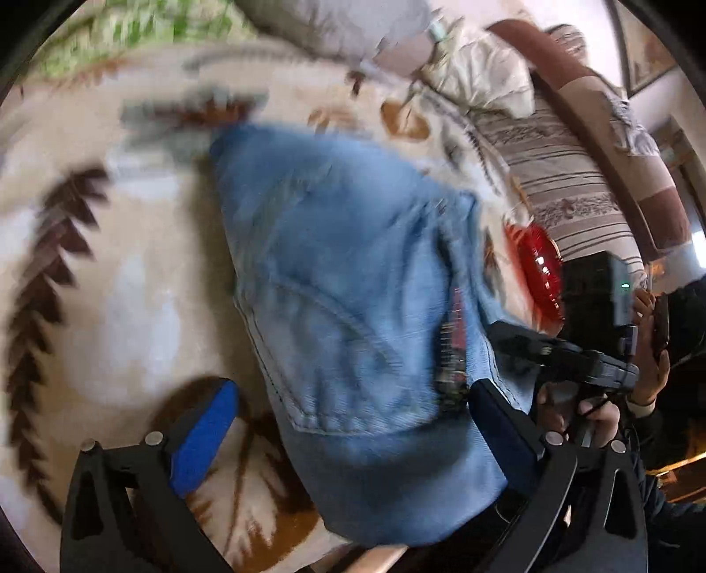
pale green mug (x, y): no pale green mug visible
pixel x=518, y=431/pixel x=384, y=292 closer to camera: pixel x=518, y=431
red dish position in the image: x=538, y=273
